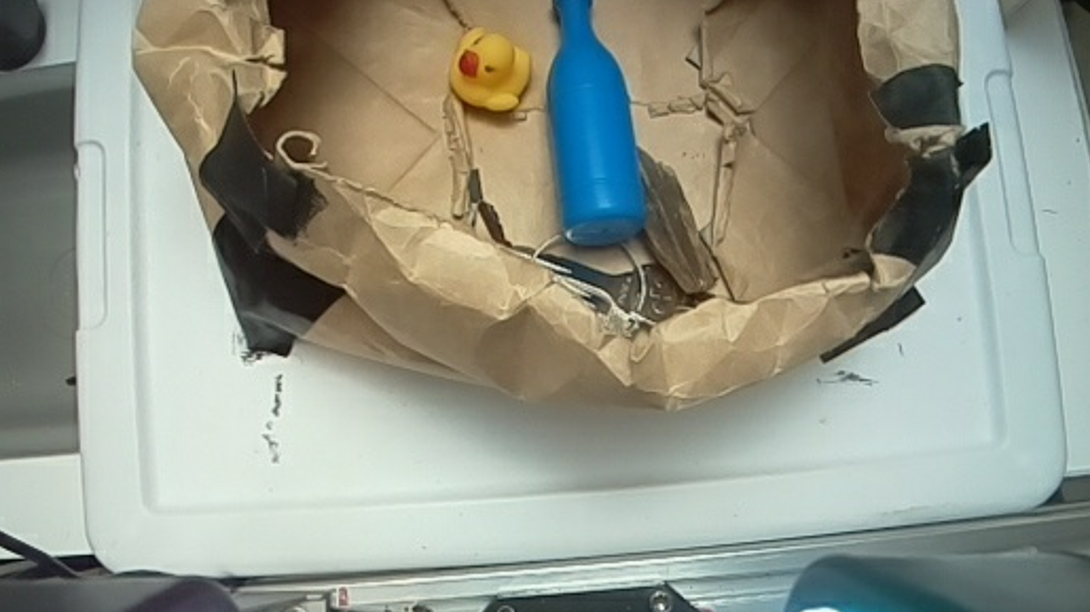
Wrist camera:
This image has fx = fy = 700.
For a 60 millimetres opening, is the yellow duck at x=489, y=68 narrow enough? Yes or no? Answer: Yes.
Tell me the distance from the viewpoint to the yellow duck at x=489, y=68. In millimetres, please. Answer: It's 304 millimetres away.
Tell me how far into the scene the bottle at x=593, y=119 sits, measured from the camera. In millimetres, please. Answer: That's 291 millimetres.
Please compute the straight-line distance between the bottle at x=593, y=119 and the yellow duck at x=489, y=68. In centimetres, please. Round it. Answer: 5 centimetres or so.
